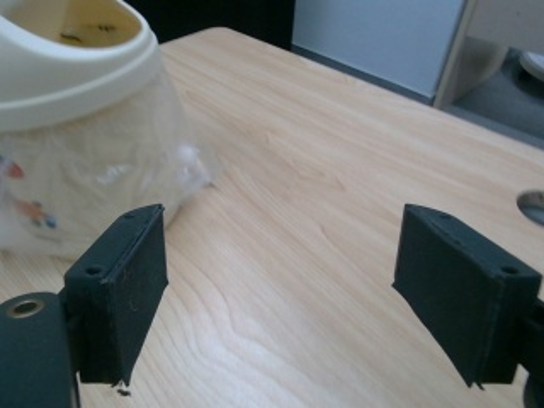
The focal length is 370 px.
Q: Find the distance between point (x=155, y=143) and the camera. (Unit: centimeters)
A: Point (x=155, y=143) sits about 23.9 centimeters away.
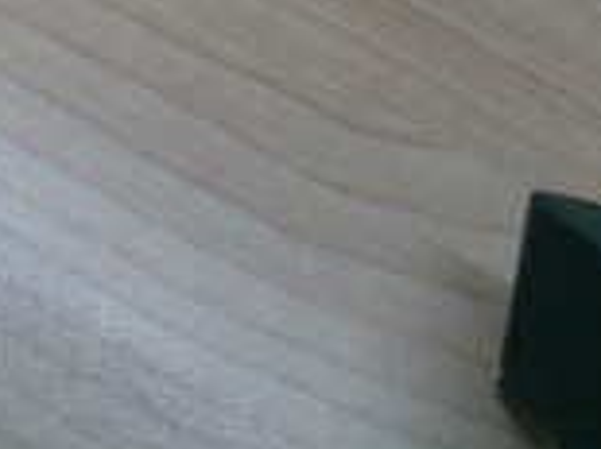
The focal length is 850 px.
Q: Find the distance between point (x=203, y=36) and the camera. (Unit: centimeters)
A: Point (x=203, y=36) sits about 12.8 centimeters away.
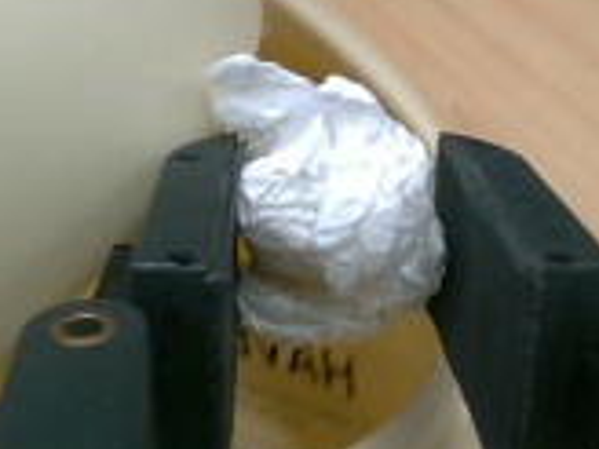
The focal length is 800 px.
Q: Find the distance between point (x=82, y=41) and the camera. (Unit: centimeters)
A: Point (x=82, y=41) sits about 9.7 centimeters away.
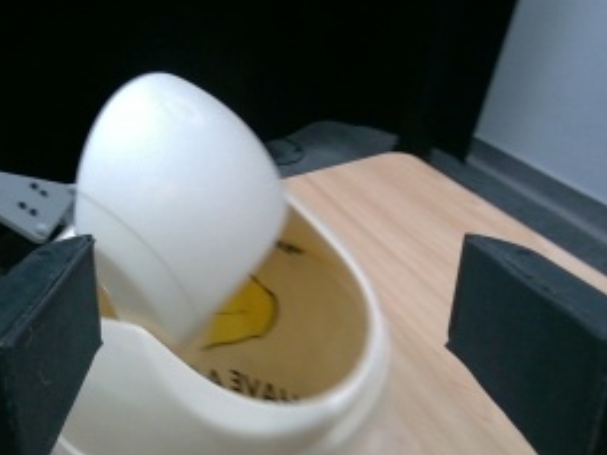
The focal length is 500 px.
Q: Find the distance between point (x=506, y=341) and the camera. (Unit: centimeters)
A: Point (x=506, y=341) sits about 8.8 centimeters away.
